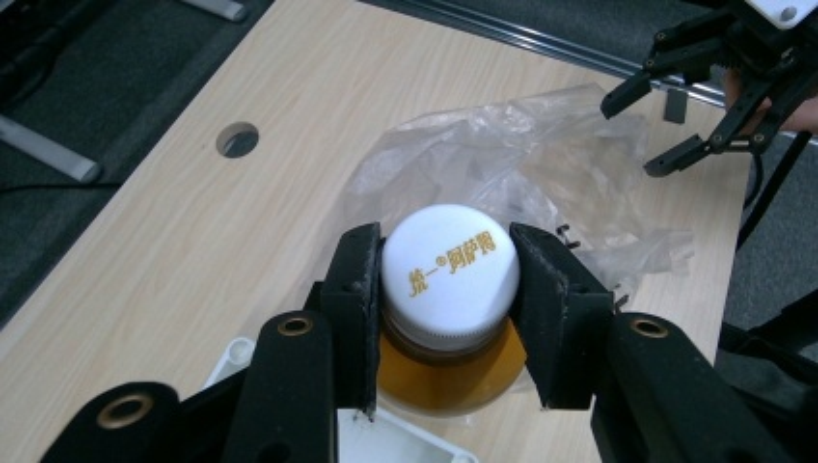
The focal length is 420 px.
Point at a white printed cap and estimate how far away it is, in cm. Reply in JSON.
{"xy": [450, 267], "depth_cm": 9.2}
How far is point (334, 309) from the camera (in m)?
0.074
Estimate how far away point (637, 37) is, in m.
1.368
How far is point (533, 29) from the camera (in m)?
1.406
